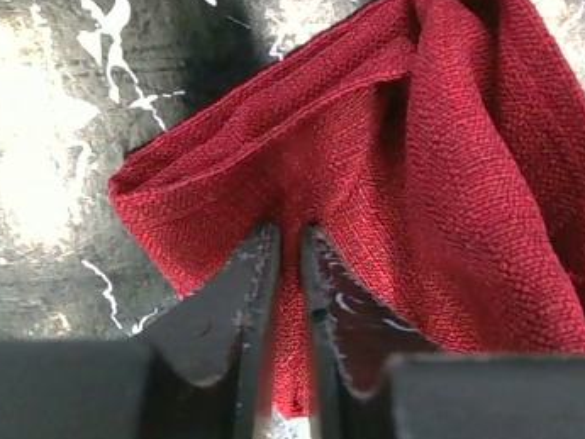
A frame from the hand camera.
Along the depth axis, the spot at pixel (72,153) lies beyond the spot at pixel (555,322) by 3.1 cm.
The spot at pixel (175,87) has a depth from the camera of 14.2 cm.
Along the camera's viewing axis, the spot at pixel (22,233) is 15.0 cm out.
